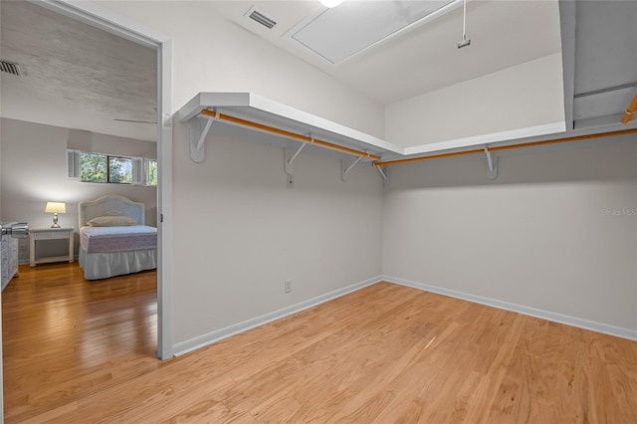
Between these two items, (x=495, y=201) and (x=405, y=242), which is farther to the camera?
(x=405, y=242)

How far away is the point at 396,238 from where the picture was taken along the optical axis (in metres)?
3.65

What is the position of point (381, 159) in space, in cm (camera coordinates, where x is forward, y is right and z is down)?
(325, 77, -64)

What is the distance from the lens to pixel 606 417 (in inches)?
53.9

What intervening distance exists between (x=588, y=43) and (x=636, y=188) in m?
2.13

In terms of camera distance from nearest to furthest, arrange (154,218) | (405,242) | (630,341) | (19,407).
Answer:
1. (19,407)
2. (630,341)
3. (405,242)
4. (154,218)

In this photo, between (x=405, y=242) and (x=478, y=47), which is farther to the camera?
(x=405, y=242)

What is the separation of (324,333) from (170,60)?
2365mm

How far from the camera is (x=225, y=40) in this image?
7.04 ft

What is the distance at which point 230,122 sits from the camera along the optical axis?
1898 millimetres

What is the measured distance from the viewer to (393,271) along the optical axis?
3.68 meters

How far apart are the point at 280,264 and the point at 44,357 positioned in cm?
176

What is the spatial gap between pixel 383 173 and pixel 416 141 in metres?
0.58

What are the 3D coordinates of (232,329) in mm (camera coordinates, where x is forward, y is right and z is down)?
(2176, -701, 960)

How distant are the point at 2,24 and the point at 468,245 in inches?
189

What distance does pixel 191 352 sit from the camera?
6.28ft

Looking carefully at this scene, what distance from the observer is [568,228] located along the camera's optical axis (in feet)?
8.05

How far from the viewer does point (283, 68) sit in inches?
101

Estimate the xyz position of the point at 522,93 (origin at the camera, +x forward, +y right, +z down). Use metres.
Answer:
(2.72, 2.07, -1.21)

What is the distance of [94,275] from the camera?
3834mm

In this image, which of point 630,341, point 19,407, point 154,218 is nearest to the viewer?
point 19,407

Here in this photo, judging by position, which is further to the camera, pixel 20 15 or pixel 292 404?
pixel 20 15

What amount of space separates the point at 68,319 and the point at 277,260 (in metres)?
2.03
